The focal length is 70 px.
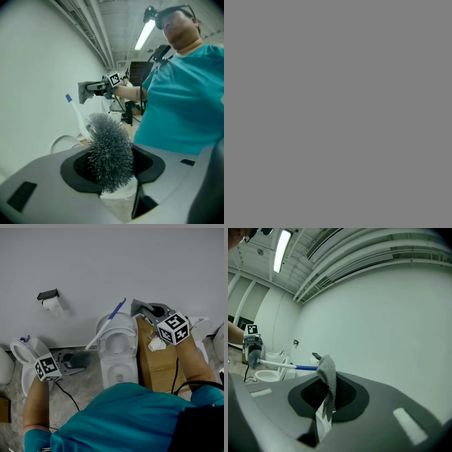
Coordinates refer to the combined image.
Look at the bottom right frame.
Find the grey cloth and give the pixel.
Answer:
(328, 376)

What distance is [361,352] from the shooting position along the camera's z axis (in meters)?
0.589

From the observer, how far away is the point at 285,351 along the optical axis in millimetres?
1795

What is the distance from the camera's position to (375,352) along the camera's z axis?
0.519m

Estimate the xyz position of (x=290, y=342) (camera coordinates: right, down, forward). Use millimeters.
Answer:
(-1754, 97, 1990)

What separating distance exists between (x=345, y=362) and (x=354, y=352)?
0.132 meters

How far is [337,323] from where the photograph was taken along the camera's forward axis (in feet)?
2.810

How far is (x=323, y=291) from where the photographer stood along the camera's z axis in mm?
1415

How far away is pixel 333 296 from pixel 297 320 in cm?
174.2

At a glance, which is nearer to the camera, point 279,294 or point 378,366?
point 378,366

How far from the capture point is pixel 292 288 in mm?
1639

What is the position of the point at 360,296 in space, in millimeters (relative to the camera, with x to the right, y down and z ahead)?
(272, -537, 733)

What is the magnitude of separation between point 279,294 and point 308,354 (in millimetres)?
2554

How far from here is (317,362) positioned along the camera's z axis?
30.08 inches

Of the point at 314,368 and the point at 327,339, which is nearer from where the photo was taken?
the point at 314,368

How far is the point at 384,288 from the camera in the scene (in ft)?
1.841

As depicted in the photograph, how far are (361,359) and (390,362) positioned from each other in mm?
237

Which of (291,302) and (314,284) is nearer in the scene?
(314,284)
